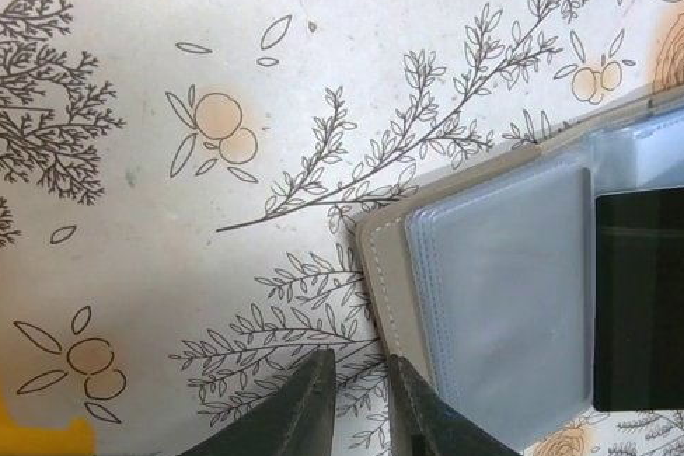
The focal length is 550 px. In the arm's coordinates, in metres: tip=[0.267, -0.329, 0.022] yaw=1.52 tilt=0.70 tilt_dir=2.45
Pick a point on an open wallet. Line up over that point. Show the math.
Open wallet: pixel (491, 298)
Spot straight below the gripper: (350, 358)
Gap right in the image ≈ 0.040 m
Gap up in the image ≈ 0.015 m
Image right, in the arm's axes = (cos(yaw), sin(yaw)) = (cos(1.52), sin(1.52)) = (0.051, 0.999)
Image up, in the arm's axes = (-sin(yaw), cos(yaw)) = (-0.999, 0.051)
Move = gap right × image right + gap up × image up = 0.040 × (0.051, 0.999) + 0.015 × (-0.999, 0.051) = (-0.013, 0.041) m
Target = tip + move = (0.267, -0.329) + (-0.013, 0.041) = (0.254, -0.288) m
Distance to move = √((-0.013)² + 0.041²) = 0.043 m
Lined up before the move (within 0.02 m)? 0.043 ≥ 0.02, so no
